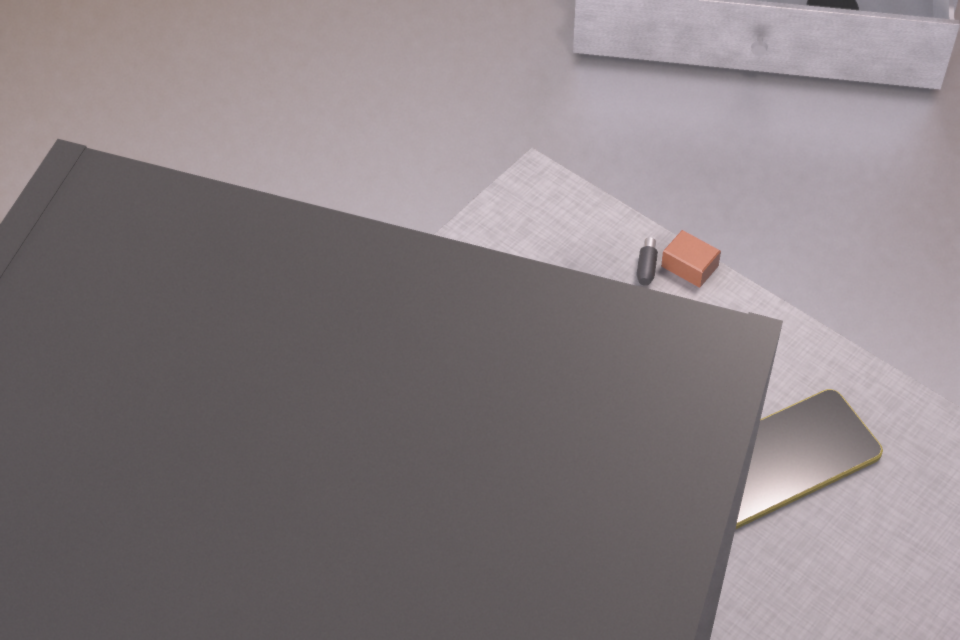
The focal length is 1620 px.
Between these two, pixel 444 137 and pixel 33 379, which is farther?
pixel 444 137

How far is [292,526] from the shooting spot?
58.4 centimetres

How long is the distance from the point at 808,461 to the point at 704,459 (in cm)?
74.4

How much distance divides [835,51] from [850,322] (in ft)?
1.679

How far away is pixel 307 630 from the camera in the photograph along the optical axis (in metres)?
0.559

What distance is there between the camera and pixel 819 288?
2477mm

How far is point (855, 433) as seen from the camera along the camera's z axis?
1333mm

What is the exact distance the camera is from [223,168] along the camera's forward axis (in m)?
2.642

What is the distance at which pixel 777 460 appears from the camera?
4.325ft

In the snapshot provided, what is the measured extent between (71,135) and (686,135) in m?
1.022

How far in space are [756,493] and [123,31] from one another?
187.5cm

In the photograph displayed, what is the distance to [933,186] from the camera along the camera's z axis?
2600 millimetres

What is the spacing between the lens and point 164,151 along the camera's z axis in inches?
104.97

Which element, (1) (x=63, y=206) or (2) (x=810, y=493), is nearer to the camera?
(1) (x=63, y=206)

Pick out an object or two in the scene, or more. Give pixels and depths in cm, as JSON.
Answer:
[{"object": "block", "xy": [690, 258], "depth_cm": 142.7}]

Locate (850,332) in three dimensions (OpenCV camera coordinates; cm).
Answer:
(55.6, 1.9, 242.6)

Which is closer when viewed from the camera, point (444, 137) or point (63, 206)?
point (63, 206)

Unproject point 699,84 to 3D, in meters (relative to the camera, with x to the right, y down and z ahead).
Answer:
(0.373, -0.400, 2.745)
